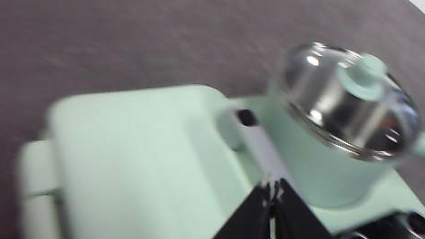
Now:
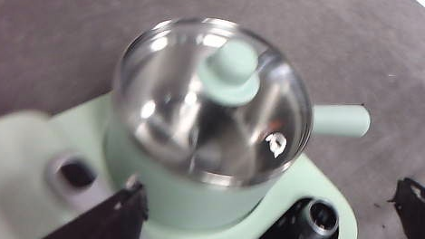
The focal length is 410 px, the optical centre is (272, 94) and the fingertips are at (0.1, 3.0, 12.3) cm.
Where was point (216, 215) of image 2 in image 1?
[333, 186]
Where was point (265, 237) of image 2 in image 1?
[366, 228]
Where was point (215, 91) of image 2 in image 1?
[348, 87]
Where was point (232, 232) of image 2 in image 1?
[341, 213]
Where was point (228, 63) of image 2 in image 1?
[362, 68]
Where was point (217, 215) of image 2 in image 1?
[333, 187]
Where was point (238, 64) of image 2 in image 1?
[370, 68]
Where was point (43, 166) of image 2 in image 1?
[219, 115]
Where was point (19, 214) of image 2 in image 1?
[200, 140]
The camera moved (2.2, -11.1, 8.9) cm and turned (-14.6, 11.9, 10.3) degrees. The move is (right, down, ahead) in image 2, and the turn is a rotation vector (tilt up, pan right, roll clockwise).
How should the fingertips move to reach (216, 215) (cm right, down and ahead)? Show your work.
Same point in image 1: (333, 186)
Lens distortion: small
Without the rotation = (333, 186) rotated by (14.6, -11.9, -10.3) degrees = (253, 75)
Disparity in y = 75 - 215 = -140 px
Pixels from centre = 75 - 94 = -19 px
Depth = (focal length * move down - pixels from centre * move ahead) / disparity = (410 * (-11.1) - (-19) * 8.9) / (-140) = (-4551 - (-169.1)) / (-140) = -4381.9 / (-140) = 31.3 cm
Right of the camera = (x - centre x) * depth / focal length = (216 - 272) * 31.3 / 410 = -4.3 cm
Down from the camera = (y - centre y) * depth / focal length = (215 - 94) * 31.3 / 410 = 9.2 cm
From the fingertips = (right, down, depth) - fingertips = (-4.3, 9.2, 31.3) - (0.1, 3.0, 12.3) = (-4.4, 6.2, 19.0) cm
Between the fingers? no
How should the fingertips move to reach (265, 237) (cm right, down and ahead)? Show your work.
Same point in image 1: (366, 228)
Lens distortion: small
Without the rotation = (366, 228) rotated by (14.6, -11.9, -10.3) degrees = (289, 107)
Disparity in y = 107 - 237 = -130 px
Pixels from centre = 107 - 94 = 13 px
Depth = (focal length * move down - pixels from centre * move ahead) / disparity = (410 * (-11.1) - 13 * 8.9) / (-130) = (-4551 - 115.7) / (-130) = -4666.7 / (-130) = 35.9 cm
Right of the camera = (x - centre x) * depth / focal length = (265 - 272) * 35.9 / 410 = -0.6 cm
Down from the camera = (y - centre y) * depth / focal length = (237 - 94) * 35.9 / 410 = 12.5 cm
From the fingertips = (right, down, depth) - fingertips = (-0.6, 12.5, 35.9) - (0.1, 3.0, 12.3) = (-0.7, 9.5, 23.6) cm
Between the fingers? no
